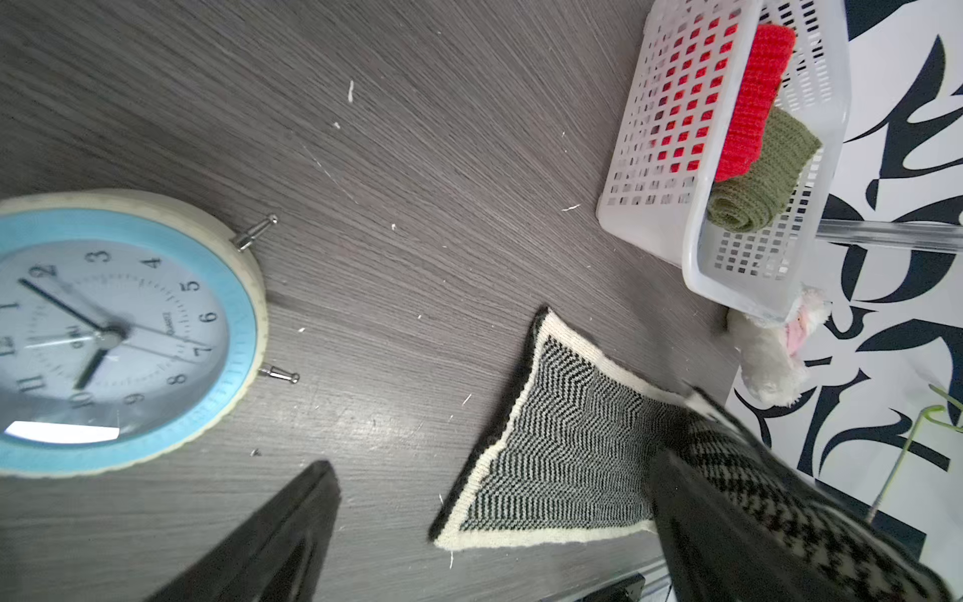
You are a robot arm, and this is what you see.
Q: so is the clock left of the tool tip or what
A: Yes
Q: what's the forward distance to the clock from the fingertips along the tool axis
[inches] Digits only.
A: 1.2
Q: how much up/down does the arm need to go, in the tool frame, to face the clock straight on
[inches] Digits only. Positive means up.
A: +1.4
